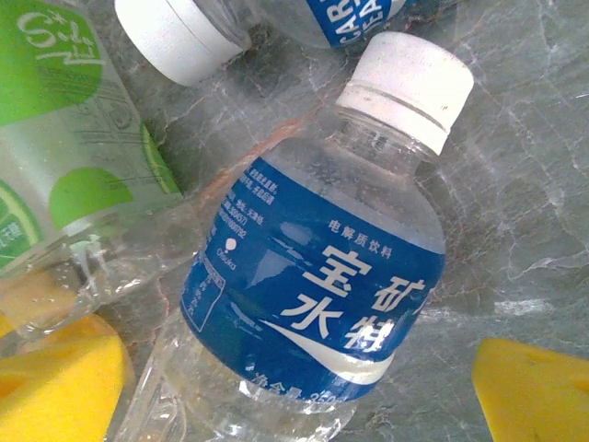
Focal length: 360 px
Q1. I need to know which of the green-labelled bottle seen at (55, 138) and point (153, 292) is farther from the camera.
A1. point (153, 292)

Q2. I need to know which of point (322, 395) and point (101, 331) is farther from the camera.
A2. point (101, 331)

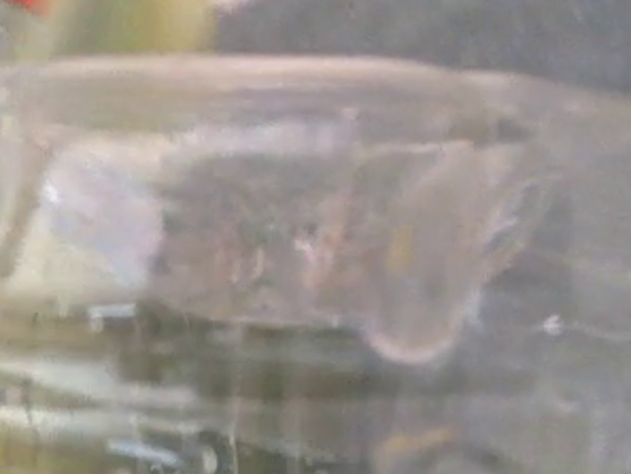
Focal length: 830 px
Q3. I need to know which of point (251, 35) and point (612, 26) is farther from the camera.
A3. point (251, 35)

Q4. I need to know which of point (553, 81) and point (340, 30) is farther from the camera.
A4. point (340, 30)

